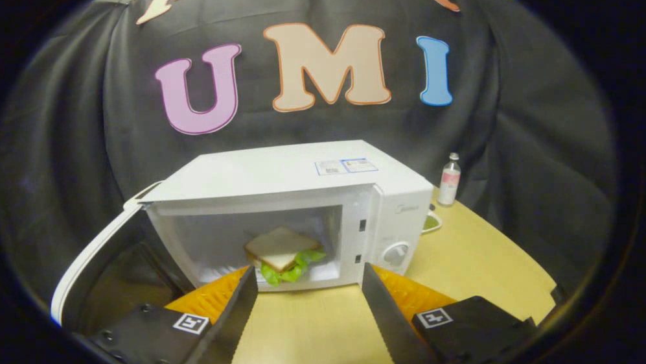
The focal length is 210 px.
Operator: I'm checking: the spot at pixel (453,293) further than 50 cm from the camera? Yes or no?
Robot: no
Operator: Say which is more distant from the camera: the spot at pixel (403,102) or the spot at pixel (226,43).
Robot: the spot at pixel (403,102)
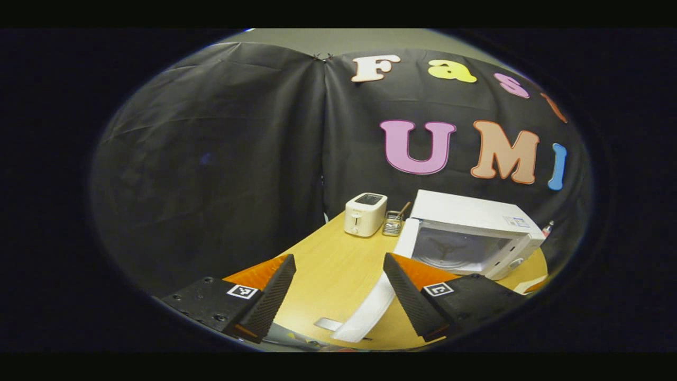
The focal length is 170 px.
Operator: I'm checking: the spot at pixel (403,135) further than 44 cm from the camera? Yes or no?
Robot: yes
Operator: Say which is more distant from the camera: the spot at pixel (395,282) or the spot at pixel (357,272).
Robot: the spot at pixel (357,272)
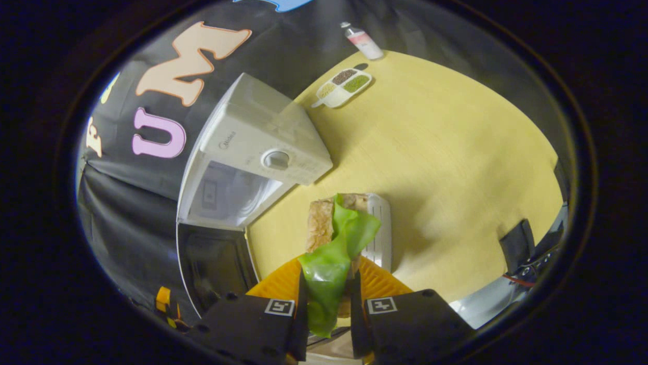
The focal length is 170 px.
Operator: I'm checking: the spot at pixel (417,235) further than 10 cm from the camera? Yes or no?
Robot: yes
Operator: Say which is more distant from the camera: the spot at pixel (286,216) or the spot at pixel (386,203).
Robot: the spot at pixel (286,216)
